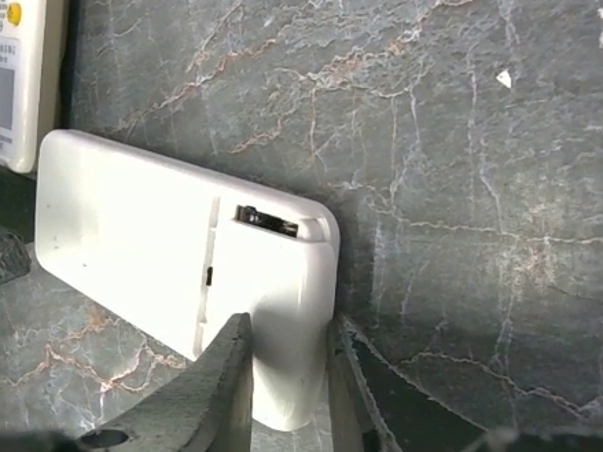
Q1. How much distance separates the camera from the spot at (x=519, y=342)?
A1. The depth is 12.2 cm.

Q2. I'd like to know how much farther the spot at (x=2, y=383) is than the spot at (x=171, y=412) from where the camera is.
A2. Depth difference is 21.8 cm.

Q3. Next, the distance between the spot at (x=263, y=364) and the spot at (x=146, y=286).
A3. Straight line: 4.9 cm.

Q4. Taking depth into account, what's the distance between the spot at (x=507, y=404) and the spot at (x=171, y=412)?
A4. Estimated: 7.5 cm.

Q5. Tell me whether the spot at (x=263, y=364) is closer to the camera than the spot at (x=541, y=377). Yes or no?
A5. No.

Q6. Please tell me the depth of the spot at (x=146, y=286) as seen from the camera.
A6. I'd say 17.9 cm.

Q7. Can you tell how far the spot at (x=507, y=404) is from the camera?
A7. 12.4 cm, roughly.

